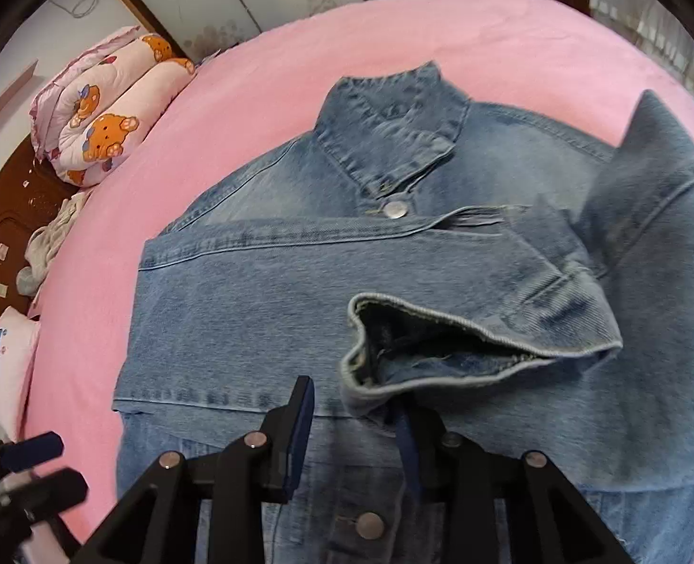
[request] how far is the jacket at pixel (265, 314) from the cuff at pixel (469, 343) in real life
Reply in plain English.
[reply] Close to 13.4 centimetres.
[request] What is the distance between the camera and the jacket at pixel (265, 314)? Reply in plain English.
[reply] Around 19.4 centimetres.
[request] Where along the depth axis is the cuff at pixel (469, 343), counting from the camera? Reply in plain English.
[reply] It's roughly 12.0 centimetres from the lens.
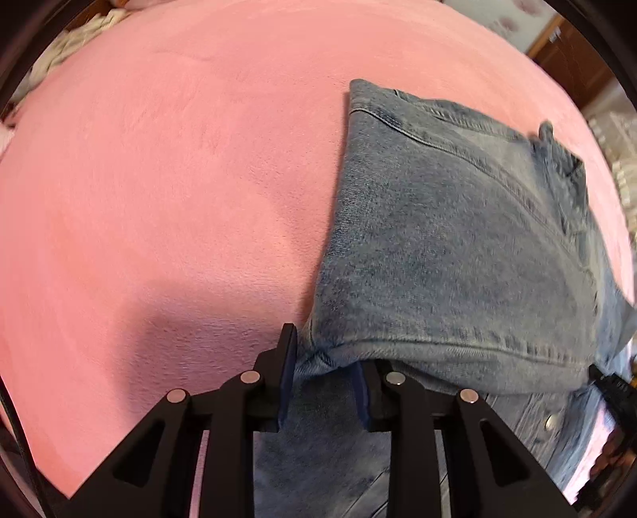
[request] how far is the pink blanket at pixel (159, 179) from the blue denim jacket at pixel (450, 238) in real life
Reply in plain English.
[reply] Close to 17.3 centimetres.
[request] What is the distance between the camera and the blue denim jacket at pixel (450, 238)? Reply in plain English.
[reply] Around 12.5 centimetres.
[request] Where along the depth axis is the pink blanket at pixel (159, 179), counting from the camera? Reply in plain English.
[reply] It's roughly 11.6 centimetres from the lens.
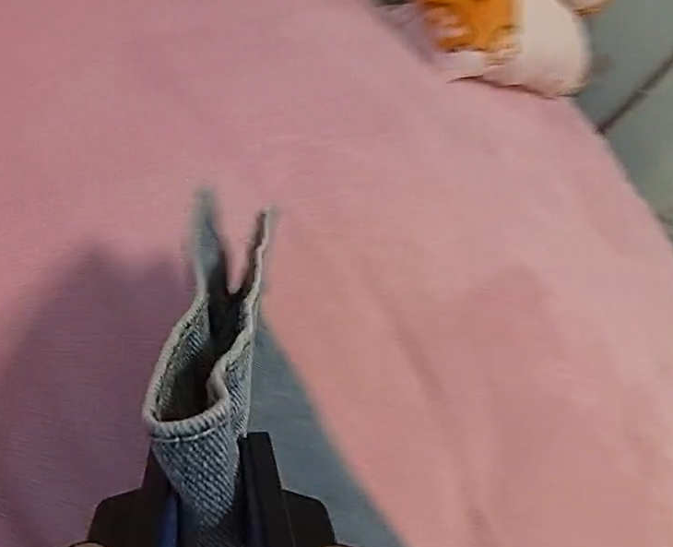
[request] how far is the spot at pixel (383, 475) from the spot at pixel (611, 32) in real life
Reply in plain English.
[reply] Close to 195.0 centimetres.
[request] What is the distance between the camera and the spot at pixel (402, 469)? Reply in plain English.
[reply] Around 23.4 centimetres.
[request] Where along the depth axis is the spot at pixel (34, 101), counting from the camera? Reply in plain English.
[reply] It's roughly 21.7 centimetres from the lens.
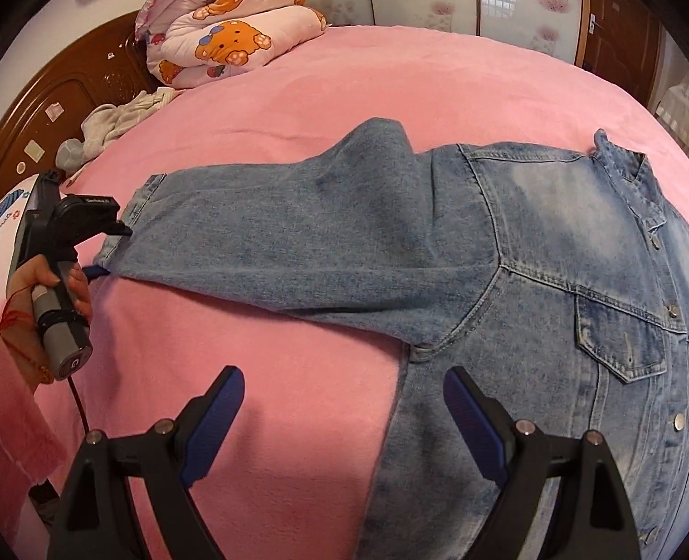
[request] how far is the spot at pixel (225, 322) from the blue denim jacket at pixel (547, 298) in real life
Reply in plain English.
[reply] Close to 22.8 centimetres.
[request] What is the distance between the camera and the blue denim jacket at pixel (547, 298)? Reply in plain English.
[reply] Around 15.2 centimetres.
[request] Where along the depth axis is the spot at pixel (309, 400), counting from the camera? Reply in plain English.
[reply] It's roughly 15.2 centimetres from the lens.
